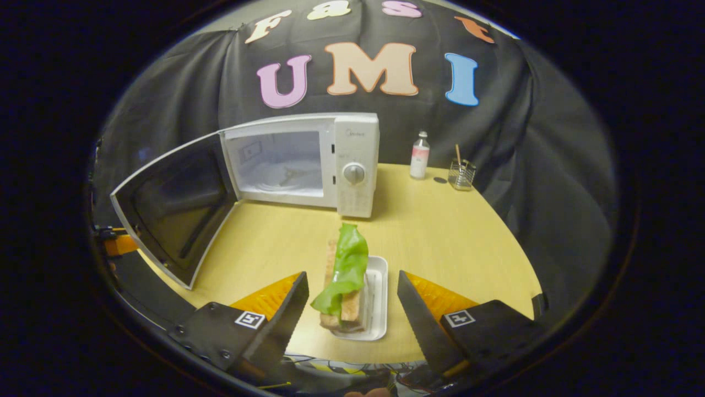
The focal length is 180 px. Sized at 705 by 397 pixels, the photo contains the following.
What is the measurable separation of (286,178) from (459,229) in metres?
0.51

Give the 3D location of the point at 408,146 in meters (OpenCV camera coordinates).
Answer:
(0.234, -0.270, 0.688)

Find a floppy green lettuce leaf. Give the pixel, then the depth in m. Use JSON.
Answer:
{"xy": [347, 270], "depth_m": 0.157}

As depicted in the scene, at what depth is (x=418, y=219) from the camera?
42.8 cm

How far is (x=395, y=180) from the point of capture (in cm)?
61.0

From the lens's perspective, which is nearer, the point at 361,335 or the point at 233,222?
the point at 361,335

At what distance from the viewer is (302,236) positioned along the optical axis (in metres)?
0.37

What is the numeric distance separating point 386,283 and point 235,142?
51.9 cm

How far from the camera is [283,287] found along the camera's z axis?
0.11 meters

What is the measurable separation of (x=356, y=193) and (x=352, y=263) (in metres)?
0.24

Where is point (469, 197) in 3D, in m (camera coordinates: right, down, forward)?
(0.408, -0.021, 0.523)

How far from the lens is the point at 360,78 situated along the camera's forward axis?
1.754 ft

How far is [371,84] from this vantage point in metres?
0.54

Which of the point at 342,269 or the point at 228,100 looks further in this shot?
the point at 228,100

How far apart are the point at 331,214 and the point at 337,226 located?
5.5 centimetres

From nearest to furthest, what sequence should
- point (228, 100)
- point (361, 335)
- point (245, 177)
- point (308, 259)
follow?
point (361, 335)
point (308, 259)
point (245, 177)
point (228, 100)

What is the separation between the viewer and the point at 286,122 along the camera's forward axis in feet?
1.06

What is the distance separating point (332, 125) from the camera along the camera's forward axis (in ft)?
1.05

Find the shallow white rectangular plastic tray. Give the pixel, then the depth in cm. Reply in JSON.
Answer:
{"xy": [377, 303], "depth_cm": 23.5}
